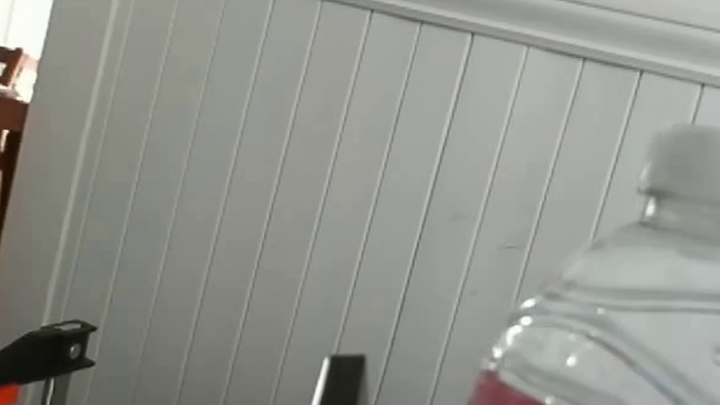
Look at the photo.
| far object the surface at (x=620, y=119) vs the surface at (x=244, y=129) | the surface at (x=244, y=129) |
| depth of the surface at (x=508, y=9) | 4.3 feet |
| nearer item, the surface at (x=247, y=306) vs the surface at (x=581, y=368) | the surface at (x=581, y=368) |
